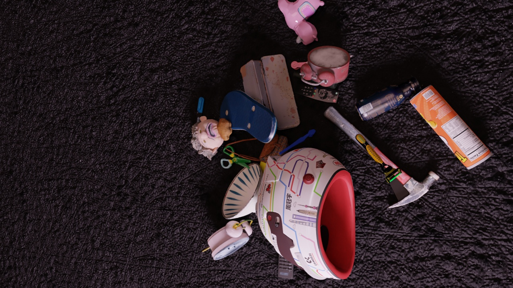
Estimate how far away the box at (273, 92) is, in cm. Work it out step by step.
Opposite edges: (263, 56), (282, 129)
True size across the view: about 22.0 cm
Size in pixels = sqrt((282 - 263)^2 + (129 - 56)^2) = 75 px
Focal length: about 370 px
Depth = focal length * true size / size in pixels = 370 * 22.0 / 75 = 108.5 cm
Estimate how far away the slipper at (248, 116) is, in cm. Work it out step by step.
Opposite edges: (223, 100), (274, 135)
True size across the view: about 17.3 cm
Size in pixels = sqrt((274 - 223)^2 + (135 - 100)^2) = 62 px
Depth = focal length * true size / size in pixels = 370 * 17.3 / 62 = 103.2 cm
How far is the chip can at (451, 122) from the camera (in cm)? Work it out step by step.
Opposite edges: (419, 92), (482, 162)
True size across the view: about 22.7 cm
Size in pixels = sqrt((482 - 419)^2 + (162 - 92)^2) = 94 px
Depth = focal length * true size / size in pixels = 370 * 22.7 / 94 = 89.4 cm
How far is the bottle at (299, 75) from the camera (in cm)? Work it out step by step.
Opposite edges: (293, 75), (335, 88)
True size across the view: about 12.4 cm
Size in pixels = sqrt((335 - 293)^2 + (88 - 75)^2) = 44 px
Depth = focal length * true size / size in pixels = 370 * 12.4 / 44 = 104.3 cm
